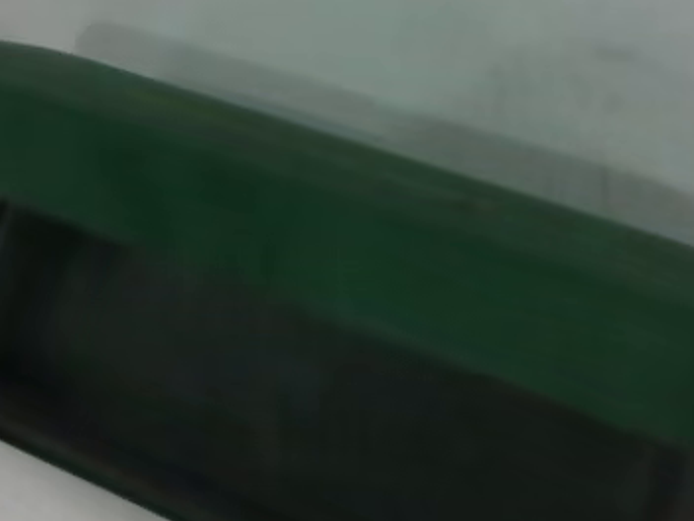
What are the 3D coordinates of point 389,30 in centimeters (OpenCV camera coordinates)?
(0.9, -4.8, 24.7)

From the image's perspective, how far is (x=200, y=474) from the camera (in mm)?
245

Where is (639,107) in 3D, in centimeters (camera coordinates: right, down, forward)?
(5.7, -3.0, 23.0)

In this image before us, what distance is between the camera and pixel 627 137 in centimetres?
23.0

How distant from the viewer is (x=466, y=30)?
0.793 ft

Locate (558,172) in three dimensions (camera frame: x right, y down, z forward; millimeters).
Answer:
(42, -17, 234)

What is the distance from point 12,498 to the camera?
0.868 feet

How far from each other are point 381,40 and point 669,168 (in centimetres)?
6.5

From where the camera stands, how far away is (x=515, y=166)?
0.24 m

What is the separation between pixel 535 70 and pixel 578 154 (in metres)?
0.02

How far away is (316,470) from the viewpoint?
0.24 metres

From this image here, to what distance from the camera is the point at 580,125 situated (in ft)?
0.77

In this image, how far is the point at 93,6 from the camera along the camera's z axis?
0.890 ft

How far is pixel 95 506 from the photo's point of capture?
0.26 meters
